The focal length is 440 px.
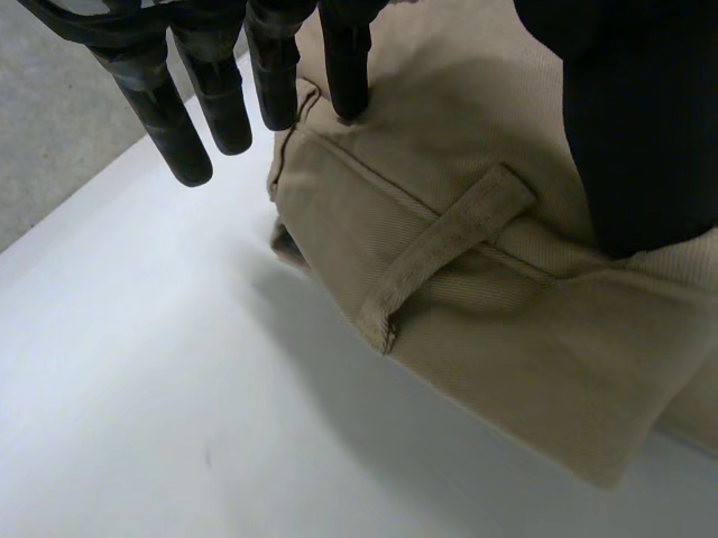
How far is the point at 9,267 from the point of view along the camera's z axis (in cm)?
45.4

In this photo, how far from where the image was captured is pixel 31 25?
0.47 metres

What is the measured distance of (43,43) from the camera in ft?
1.57

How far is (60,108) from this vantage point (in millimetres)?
506

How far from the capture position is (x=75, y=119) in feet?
1.70

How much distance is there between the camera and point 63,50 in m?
0.49

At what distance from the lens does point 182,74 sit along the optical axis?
0.56 meters
